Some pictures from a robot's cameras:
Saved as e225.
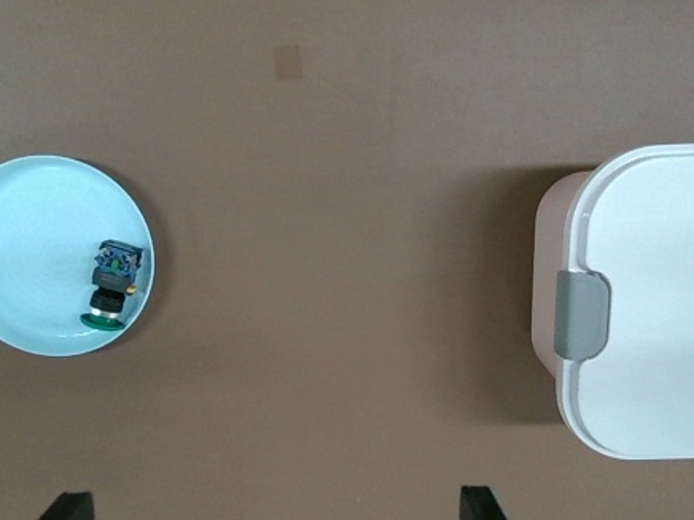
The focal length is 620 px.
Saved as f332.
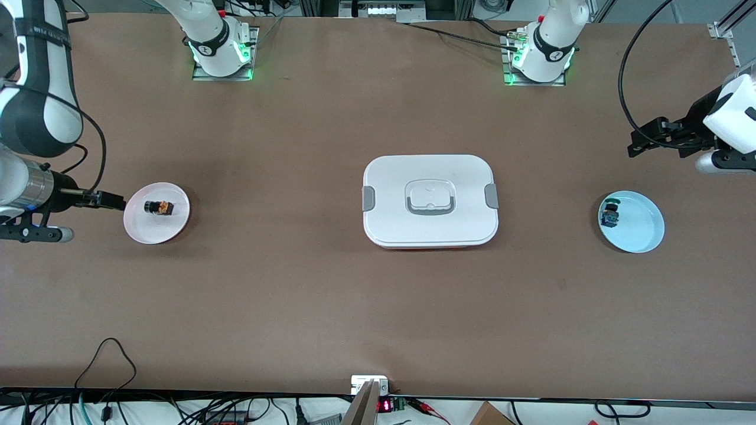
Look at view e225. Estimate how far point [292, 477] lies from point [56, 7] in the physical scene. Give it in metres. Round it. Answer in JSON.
{"result_m": 0.49}
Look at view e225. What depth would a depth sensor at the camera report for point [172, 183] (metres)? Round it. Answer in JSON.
{"result_m": 0.56}
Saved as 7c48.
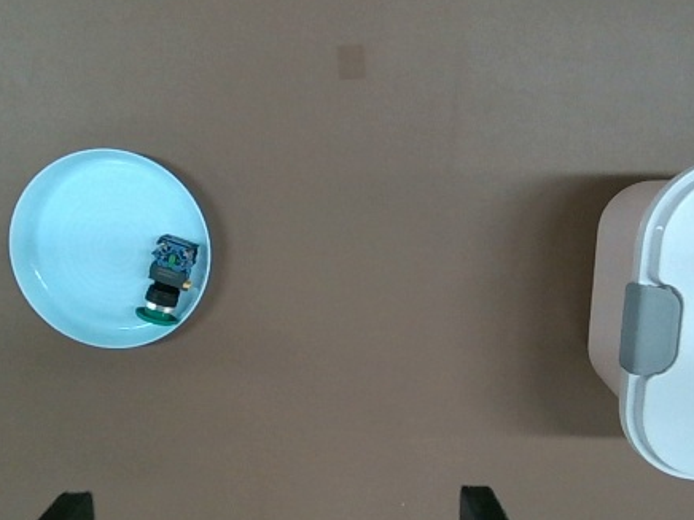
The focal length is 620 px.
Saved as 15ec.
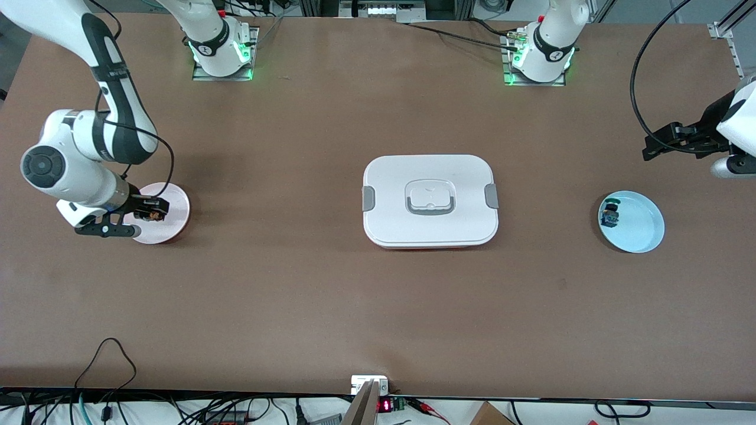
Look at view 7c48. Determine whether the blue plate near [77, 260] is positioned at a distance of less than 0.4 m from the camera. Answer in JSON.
{"result": false}
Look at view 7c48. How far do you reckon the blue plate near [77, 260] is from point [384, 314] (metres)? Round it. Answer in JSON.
{"result_m": 0.29}
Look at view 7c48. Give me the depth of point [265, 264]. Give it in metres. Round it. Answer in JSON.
{"result_m": 0.58}
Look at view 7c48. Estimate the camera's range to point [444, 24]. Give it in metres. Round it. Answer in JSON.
{"result_m": 0.55}
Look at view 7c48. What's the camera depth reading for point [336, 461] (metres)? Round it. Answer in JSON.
{"result_m": 0.62}
